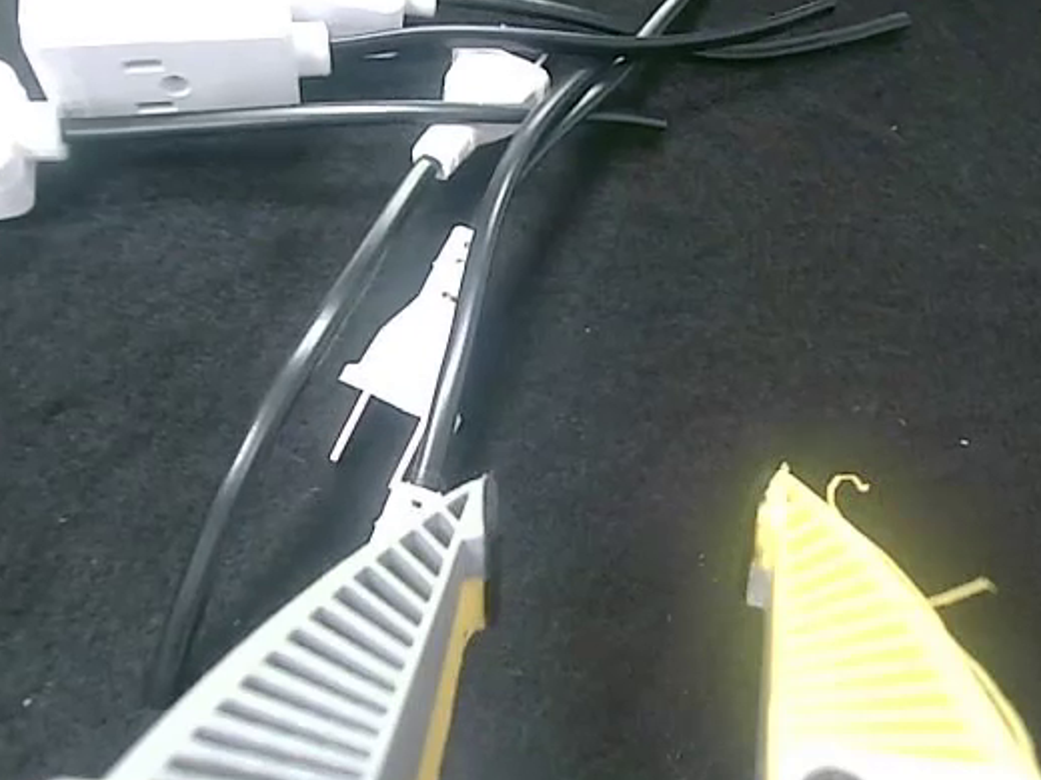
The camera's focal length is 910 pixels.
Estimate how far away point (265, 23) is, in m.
0.181
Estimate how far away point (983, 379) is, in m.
0.213
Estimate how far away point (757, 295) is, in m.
0.211
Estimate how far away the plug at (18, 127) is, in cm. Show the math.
Physical size ≈ 2.7 cm
Edges: (18, 76), (18, 214)
Apparent size = 214 - 76 = 138 px
Depth = focal length * physical size / apparent size = 910 * 2.7 / 138 = 17.8 cm
